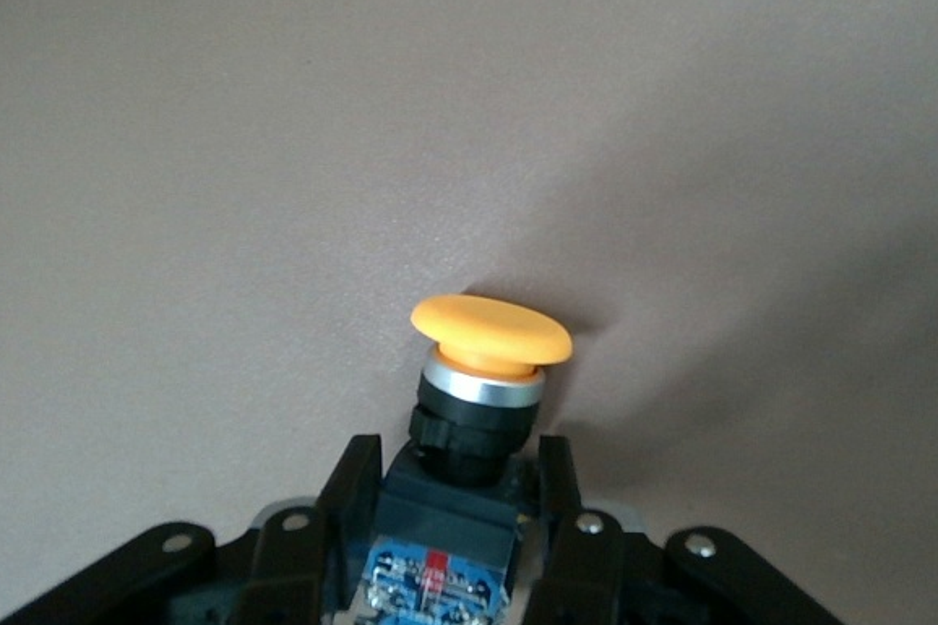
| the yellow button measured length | 0.038 m |
